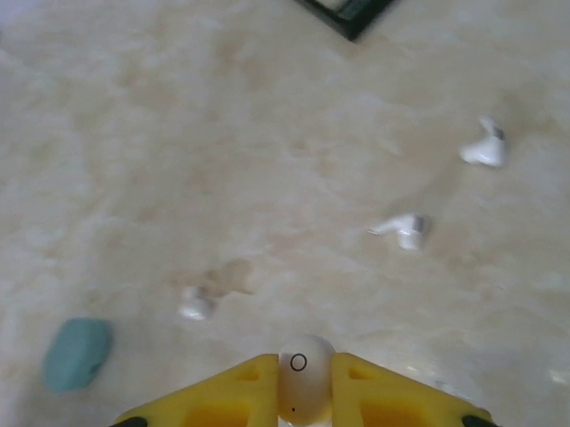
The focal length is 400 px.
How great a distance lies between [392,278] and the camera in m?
0.230

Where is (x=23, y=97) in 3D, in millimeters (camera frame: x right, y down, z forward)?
(-351, -155, 544)

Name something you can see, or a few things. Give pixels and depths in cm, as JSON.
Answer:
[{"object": "marble table", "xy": [129, 132], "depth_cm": 40.3}, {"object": "light-blue case", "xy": [76, 353], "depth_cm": 30.3}, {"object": "white earbud", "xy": [303, 388], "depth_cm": 8.7}]

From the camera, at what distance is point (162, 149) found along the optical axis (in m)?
0.369

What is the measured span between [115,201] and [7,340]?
0.584 feet

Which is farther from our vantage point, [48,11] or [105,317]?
[48,11]

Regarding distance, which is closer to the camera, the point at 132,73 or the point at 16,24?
the point at 132,73

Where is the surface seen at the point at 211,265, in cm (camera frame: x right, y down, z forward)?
(-5.5, 3.9, 29.8)

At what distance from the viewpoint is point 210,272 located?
29.6cm

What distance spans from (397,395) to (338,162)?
0.216 metres

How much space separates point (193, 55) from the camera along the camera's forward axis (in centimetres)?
39.1

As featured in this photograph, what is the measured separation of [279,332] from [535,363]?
0.143 metres

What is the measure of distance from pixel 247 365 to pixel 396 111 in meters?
0.222

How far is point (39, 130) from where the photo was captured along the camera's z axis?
0.495 meters

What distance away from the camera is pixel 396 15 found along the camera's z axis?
0.289m

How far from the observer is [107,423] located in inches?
11.77

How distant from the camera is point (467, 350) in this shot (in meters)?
0.199

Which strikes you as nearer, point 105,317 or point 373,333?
point 373,333
